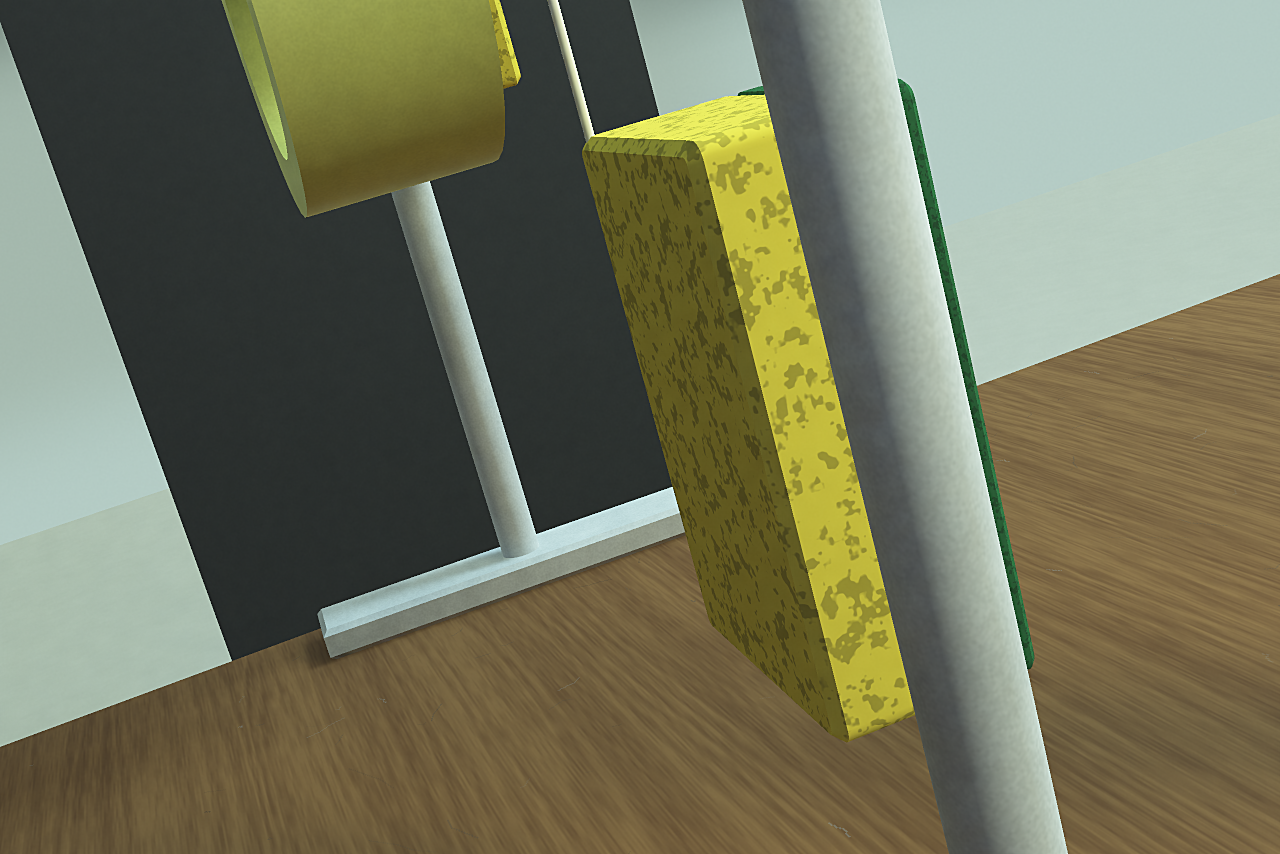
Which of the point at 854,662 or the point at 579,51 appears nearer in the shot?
the point at 854,662

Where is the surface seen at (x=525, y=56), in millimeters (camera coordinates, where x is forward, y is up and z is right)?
(1367, 322, -100)

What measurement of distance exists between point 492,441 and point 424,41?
26.4cm

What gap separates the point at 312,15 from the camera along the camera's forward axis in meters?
0.324

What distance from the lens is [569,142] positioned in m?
1.392

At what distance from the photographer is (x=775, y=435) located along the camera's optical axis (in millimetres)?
240

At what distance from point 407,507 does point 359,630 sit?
2.724 feet

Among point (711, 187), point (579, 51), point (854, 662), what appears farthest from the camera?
point (579, 51)

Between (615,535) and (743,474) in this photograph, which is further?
(615,535)

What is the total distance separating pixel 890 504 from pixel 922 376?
1.6cm

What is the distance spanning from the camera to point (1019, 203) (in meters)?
4.943

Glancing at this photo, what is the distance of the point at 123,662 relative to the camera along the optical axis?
2937mm

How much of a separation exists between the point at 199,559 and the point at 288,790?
91.0cm

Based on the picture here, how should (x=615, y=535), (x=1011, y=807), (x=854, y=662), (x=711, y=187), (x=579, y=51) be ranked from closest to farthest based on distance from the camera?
(x=1011, y=807), (x=711, y=187), (x=854, y=662), (x=615, y=535), (x=579, y=51)

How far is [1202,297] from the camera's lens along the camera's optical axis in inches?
132.31

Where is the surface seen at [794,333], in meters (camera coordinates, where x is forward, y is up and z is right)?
(0.238, 0.014, 0.023)

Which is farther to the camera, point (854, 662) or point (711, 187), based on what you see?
point (854, 662)

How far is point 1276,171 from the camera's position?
4.382 m

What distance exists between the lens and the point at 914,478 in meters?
0.178

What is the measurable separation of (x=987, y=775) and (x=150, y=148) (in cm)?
120.8

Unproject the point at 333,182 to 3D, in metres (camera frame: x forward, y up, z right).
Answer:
(0.355, 0.055, -0.069)

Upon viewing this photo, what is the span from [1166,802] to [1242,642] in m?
0.077

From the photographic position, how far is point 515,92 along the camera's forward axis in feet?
4.491
